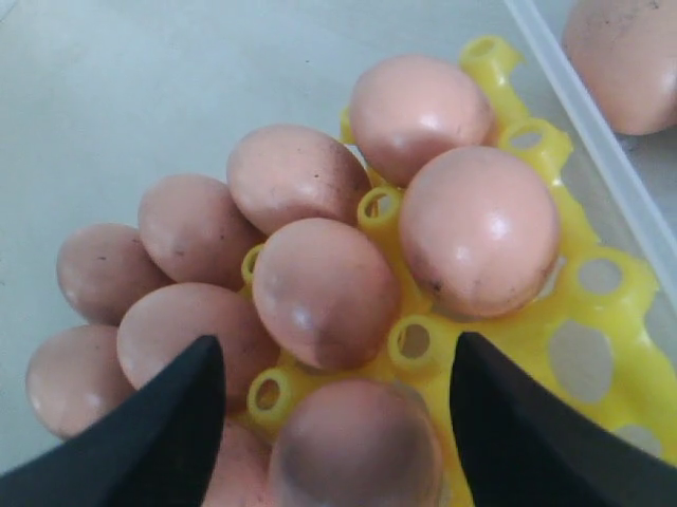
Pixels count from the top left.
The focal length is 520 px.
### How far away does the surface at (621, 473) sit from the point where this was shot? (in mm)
68mm or so.

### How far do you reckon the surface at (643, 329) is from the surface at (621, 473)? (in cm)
About 6.8cm apart.

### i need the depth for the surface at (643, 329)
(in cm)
12.6cm.

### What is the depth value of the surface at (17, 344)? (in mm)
I'd estimate 327mm.

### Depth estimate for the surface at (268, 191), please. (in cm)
It's roughly 17.0cm from the lens.

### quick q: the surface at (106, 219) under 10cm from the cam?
no

